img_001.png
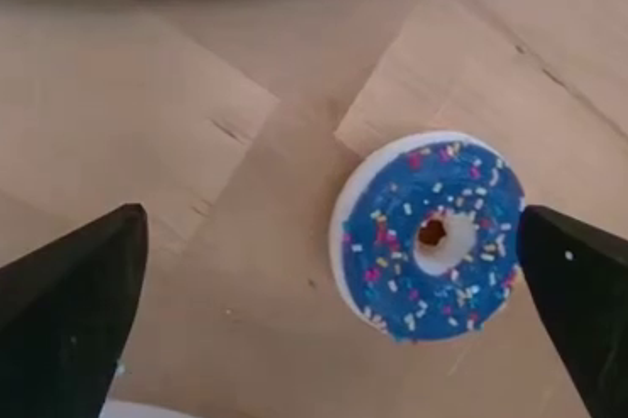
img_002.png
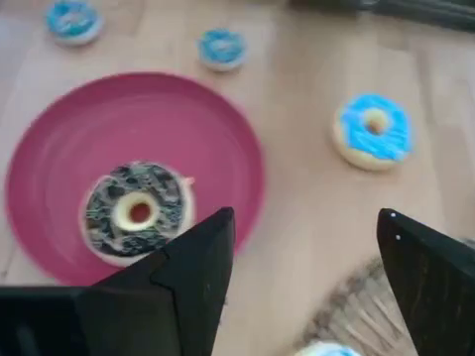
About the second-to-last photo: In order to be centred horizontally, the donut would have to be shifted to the left.
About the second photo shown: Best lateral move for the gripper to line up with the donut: left.
